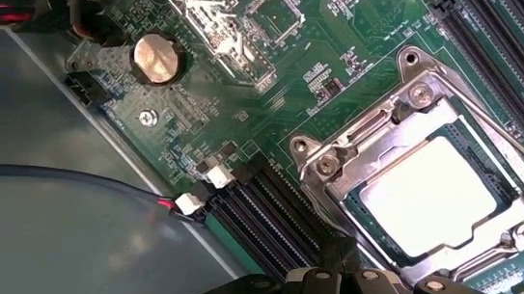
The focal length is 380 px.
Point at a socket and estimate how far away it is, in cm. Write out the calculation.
Pixel: (433, 184)
Endpoints: (361, 238), (498, 135)
Size in the image = √((498 - 361)² + (238 - 135)²) = 171 px
Physical size ≈ 7.0 cm
Distance = focal length × physical size / size in the image = 380 × 7.0 / 171 = 15.6 cm
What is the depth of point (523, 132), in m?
0.143
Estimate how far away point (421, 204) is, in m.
0.153
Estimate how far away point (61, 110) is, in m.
0.161
